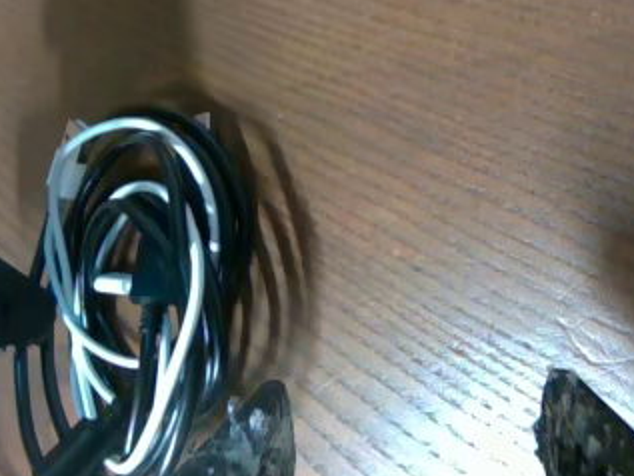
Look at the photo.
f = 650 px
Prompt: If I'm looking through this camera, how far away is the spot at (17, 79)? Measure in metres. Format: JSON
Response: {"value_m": 0.289}

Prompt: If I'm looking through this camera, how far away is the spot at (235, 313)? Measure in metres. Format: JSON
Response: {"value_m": 0.207}

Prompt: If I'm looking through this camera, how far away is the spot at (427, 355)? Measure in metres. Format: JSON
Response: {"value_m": 0.166}

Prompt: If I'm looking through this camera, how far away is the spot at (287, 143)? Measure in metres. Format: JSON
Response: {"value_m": 0.198}

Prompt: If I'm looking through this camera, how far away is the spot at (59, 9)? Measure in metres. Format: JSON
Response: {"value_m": 0.274}

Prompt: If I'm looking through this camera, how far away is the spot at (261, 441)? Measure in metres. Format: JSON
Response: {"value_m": 0.092}

